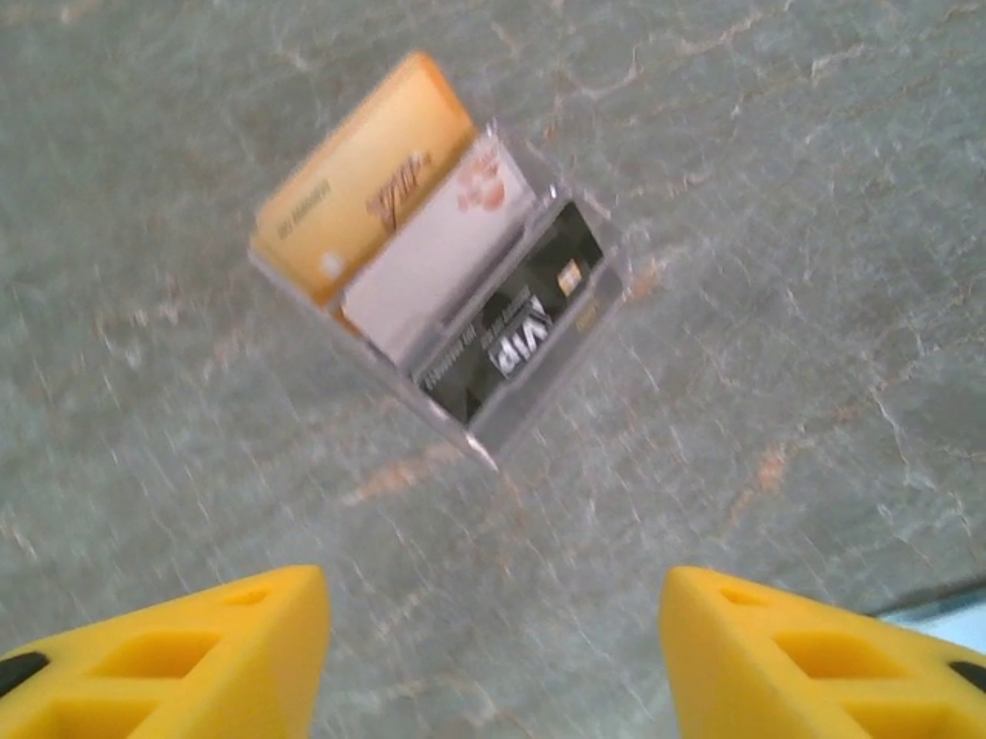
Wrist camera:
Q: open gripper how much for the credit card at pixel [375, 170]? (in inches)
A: About 1.5 in.
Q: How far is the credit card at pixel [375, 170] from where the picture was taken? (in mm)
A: 213 mm.
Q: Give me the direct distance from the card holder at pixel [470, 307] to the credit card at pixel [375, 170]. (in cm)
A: I'd say 5.9 cm.
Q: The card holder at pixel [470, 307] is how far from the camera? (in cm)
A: The depth is 22.4 cm.
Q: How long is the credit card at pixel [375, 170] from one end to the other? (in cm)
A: I'd say 9.3 cm.
